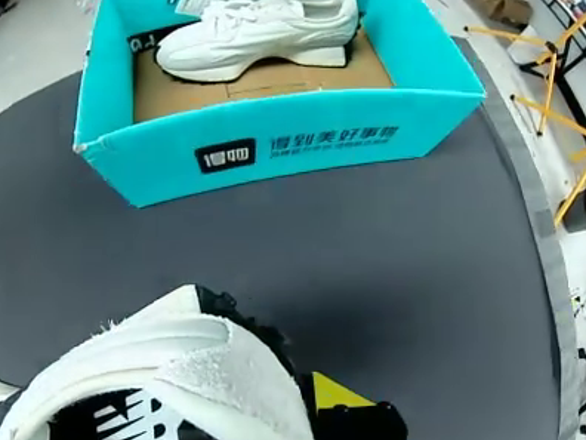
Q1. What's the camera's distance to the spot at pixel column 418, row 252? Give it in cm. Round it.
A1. 38 cm

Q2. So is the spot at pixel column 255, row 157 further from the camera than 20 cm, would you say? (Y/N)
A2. Y

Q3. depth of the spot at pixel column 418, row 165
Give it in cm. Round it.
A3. 42 cm

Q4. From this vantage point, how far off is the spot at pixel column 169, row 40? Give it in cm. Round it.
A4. 35 cm

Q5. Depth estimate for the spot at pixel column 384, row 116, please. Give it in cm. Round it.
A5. 29 cm

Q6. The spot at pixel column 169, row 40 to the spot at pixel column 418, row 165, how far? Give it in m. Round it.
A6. 0.39 m

